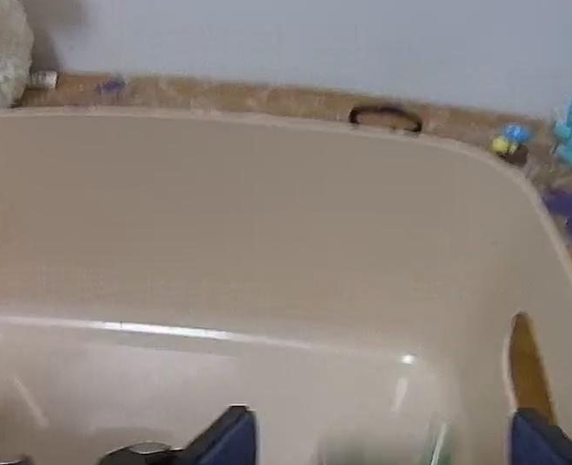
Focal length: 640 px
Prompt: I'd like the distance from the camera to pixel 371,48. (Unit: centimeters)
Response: Around 54.0 cm.

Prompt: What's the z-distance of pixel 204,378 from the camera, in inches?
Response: Looks like 11.7 in.

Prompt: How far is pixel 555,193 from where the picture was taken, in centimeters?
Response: Roughly 44.8 cm from the viewpoint.

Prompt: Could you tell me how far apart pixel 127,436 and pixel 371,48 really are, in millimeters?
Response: Looks like 391 mm.

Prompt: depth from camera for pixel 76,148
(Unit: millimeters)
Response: I'd say 272 mm.

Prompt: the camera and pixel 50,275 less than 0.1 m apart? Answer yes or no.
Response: no

